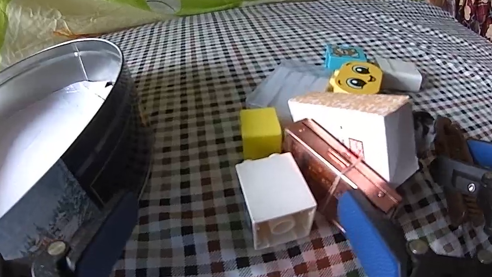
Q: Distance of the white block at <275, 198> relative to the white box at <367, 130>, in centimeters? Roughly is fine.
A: Best guess: 5 cm.
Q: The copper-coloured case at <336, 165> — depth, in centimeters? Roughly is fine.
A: Looks like 12 cm.
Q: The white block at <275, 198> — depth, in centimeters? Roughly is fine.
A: Roughly 12 cm from the viewpoint.
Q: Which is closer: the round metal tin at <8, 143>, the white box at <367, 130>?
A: Going with the white box.
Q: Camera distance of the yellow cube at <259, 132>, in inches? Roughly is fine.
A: It's 6 in away.
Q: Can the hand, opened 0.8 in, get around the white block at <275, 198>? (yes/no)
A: No.
